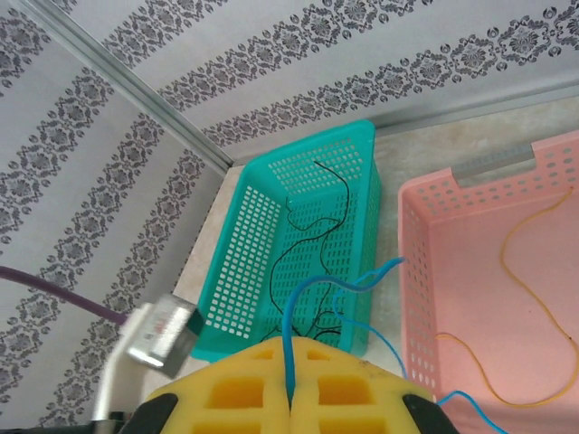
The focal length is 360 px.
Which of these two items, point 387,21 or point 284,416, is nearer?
point 284,416

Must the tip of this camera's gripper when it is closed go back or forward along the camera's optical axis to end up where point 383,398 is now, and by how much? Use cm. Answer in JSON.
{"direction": "back", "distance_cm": 3.1}

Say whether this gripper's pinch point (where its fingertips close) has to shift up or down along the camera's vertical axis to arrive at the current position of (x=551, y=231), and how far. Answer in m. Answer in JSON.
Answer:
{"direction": "up", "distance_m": 0.024}

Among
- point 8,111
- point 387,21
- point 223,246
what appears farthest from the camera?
point 8,111

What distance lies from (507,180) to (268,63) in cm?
43.0

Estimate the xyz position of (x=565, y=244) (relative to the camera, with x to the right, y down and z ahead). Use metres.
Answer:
(0.291, 0.025, 0.370)

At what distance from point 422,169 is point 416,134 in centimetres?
7.9

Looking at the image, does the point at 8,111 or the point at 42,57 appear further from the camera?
the point at 42,57

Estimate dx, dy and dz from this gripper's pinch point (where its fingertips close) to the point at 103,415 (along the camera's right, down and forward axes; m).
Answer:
(-0.089, 0.058, 0.075)

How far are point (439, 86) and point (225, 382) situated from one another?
0.594 meters

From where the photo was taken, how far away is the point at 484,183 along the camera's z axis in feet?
1.347

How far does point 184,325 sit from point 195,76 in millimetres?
626

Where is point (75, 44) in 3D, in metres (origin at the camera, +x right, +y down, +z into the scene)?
(-0.421, -0.346, 0.691)

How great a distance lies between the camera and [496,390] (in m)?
0.345

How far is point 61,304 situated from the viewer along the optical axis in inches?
26.47

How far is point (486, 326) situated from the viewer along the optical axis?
0.377m

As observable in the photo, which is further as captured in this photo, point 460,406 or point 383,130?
point 383,130

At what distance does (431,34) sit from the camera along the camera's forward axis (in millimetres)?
487

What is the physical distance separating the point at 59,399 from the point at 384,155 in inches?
29.35

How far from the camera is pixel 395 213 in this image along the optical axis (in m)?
0.526

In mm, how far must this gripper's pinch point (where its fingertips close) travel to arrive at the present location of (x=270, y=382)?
25

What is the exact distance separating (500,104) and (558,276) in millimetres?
278

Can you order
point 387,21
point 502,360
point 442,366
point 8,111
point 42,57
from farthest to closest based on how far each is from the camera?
point 42,57, point 8,111, point 387,21, point 442,366, point 502,360

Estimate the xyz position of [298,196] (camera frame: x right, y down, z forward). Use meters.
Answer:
(0.016, -0.045, 0.668)

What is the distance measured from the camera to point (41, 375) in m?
0.643

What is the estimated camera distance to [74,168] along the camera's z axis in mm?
698

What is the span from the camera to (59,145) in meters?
0.679
